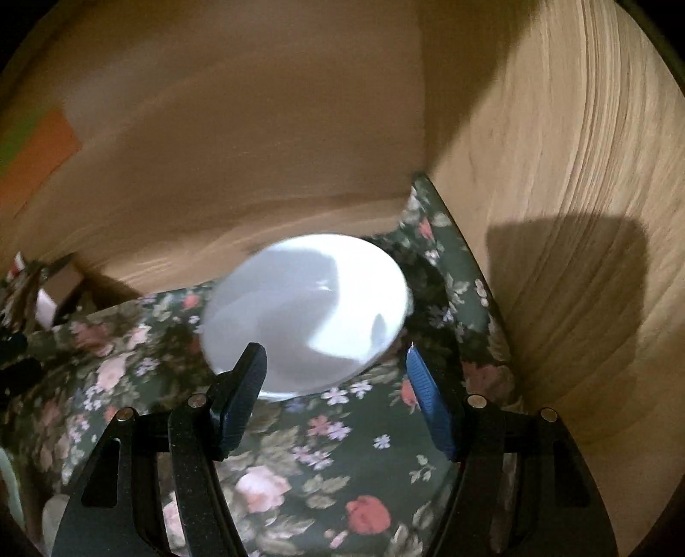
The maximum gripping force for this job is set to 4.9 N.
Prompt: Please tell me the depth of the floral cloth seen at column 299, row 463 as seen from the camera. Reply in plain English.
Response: Relative to the camera, the floral cloth seen at column 299, row 463 sits at a depth of 14.1 cm.

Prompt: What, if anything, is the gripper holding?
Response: Nothing.

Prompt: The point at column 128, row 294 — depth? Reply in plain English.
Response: Looking through the camera, the point at column 128, row 294 is about 27.0 cm away.

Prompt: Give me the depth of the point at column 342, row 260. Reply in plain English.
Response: The camera sees the point at column 342, row 260 at a depth of 21.4 cm.

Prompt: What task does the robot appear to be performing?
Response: Possibly reaching for a white bowl.

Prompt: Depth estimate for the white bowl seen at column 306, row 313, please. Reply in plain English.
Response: From where the picture was taken, the white bowl seen at column 306, row 313 is about 22.5 cm away.

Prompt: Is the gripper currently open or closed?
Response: The gripper is open.

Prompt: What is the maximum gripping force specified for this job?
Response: 4.9 N

